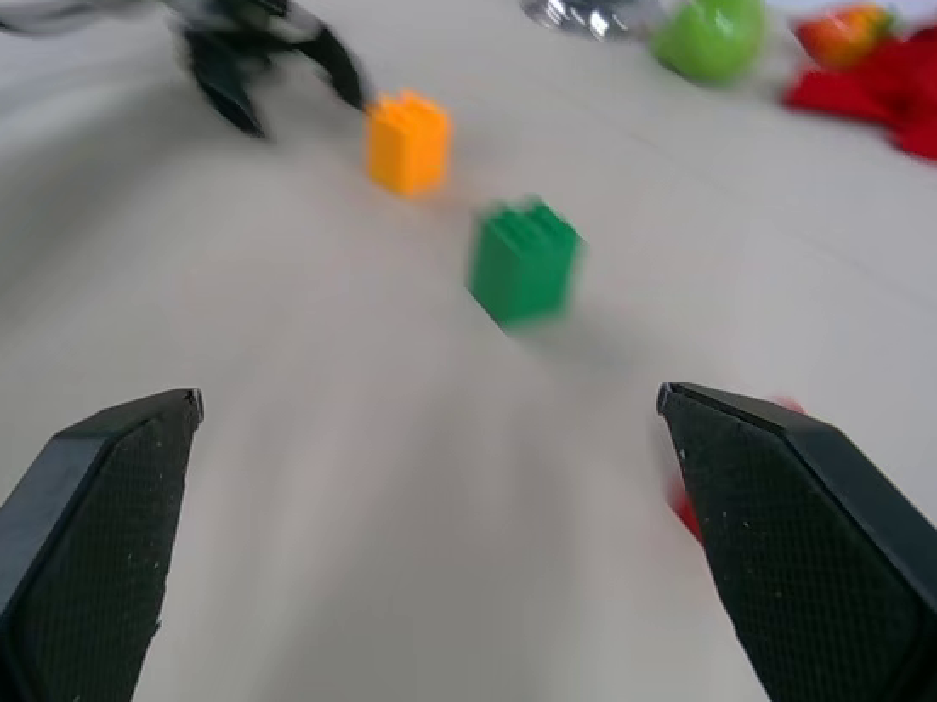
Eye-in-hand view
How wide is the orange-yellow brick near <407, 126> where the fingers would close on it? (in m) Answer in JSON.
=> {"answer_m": 0.04}
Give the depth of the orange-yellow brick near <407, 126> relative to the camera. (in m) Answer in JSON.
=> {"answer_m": 0.34}
